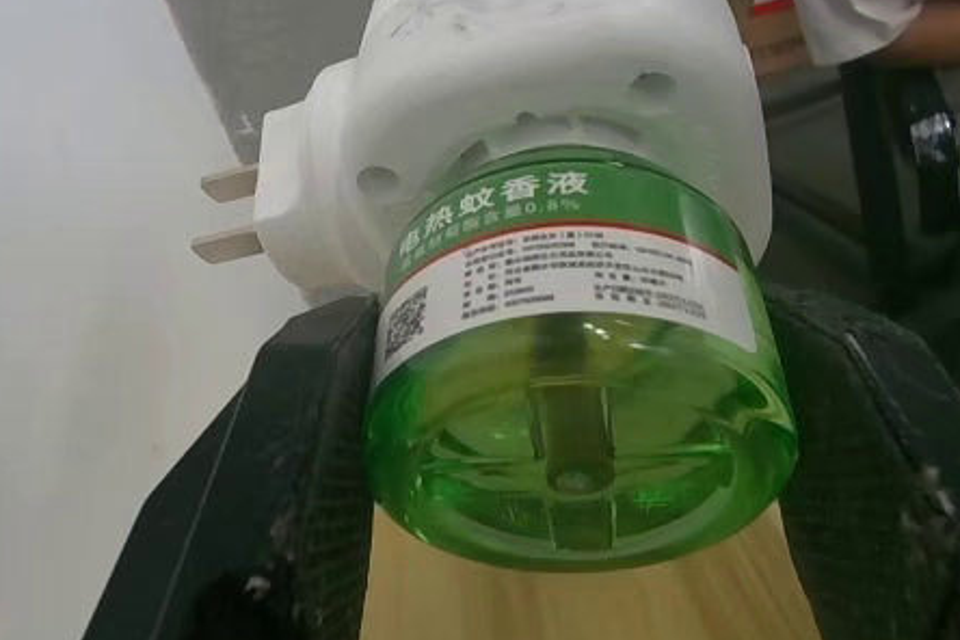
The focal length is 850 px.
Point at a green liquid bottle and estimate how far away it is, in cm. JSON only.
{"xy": [578, 401], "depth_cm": 7.3}
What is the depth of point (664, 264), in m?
0.075
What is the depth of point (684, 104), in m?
0.096
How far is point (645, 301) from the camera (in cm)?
7.1
